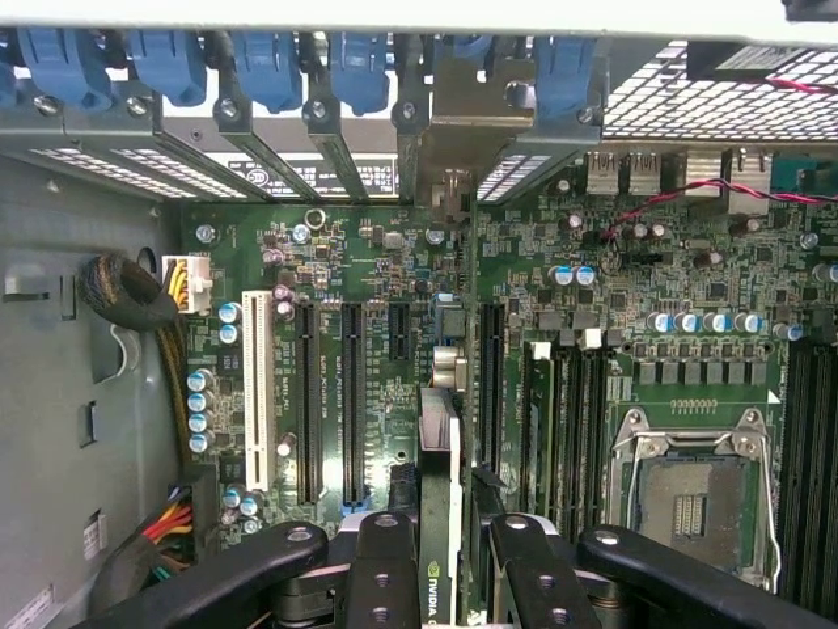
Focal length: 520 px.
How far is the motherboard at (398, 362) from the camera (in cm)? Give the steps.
True size ≈ 27.4 cm
Opposite edges: (189, 346), (786, 394)
Apparent size = sqrt((786 - 189)^2 + (394 - 346)^2) = 599 px
Depth = focal length * true size / apparent size = 520 * 27.4 / 599 = 23.8 cm
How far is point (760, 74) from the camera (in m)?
0.099
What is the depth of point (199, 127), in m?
0.122
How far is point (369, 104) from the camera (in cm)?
11.1
